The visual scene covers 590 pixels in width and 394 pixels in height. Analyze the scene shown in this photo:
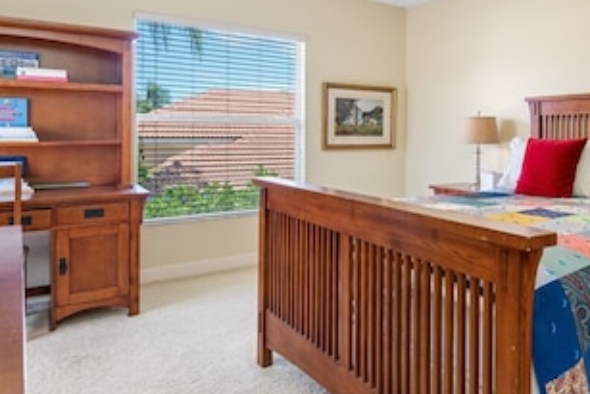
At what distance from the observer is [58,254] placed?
354cm

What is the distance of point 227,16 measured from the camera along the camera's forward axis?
4.50 m

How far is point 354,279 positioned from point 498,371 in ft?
2.59

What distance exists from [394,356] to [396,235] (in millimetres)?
440

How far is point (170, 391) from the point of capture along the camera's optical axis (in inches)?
107

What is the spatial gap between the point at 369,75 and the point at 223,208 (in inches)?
75.5

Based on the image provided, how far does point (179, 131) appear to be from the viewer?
15.0ft

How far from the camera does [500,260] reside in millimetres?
1318

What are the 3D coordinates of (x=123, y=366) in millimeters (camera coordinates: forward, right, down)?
(3030, -804, 829)

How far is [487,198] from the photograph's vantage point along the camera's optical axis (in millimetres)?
3143

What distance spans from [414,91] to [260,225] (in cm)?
304

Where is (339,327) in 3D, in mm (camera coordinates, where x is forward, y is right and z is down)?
(2210, 199, 523)

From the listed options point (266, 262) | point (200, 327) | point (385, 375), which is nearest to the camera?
point (385, 375)

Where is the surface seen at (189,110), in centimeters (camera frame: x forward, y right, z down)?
(458, -81, -73)

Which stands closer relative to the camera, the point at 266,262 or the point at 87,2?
the point at 266,262

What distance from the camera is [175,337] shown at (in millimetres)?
3355

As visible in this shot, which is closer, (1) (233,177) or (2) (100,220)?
(2) (100,220)

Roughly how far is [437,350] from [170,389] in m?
1.53

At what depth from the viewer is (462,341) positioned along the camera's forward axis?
5.00 feet

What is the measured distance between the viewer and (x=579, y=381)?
1.41 meters

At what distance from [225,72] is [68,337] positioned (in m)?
2.29

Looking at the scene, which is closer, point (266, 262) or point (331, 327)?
point (331, 327)

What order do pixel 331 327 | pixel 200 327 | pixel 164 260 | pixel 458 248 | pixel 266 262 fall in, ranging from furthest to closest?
pixel 164 260
pixel 200 327
pixel 266 262
pixel 331 327
pixel 458 248
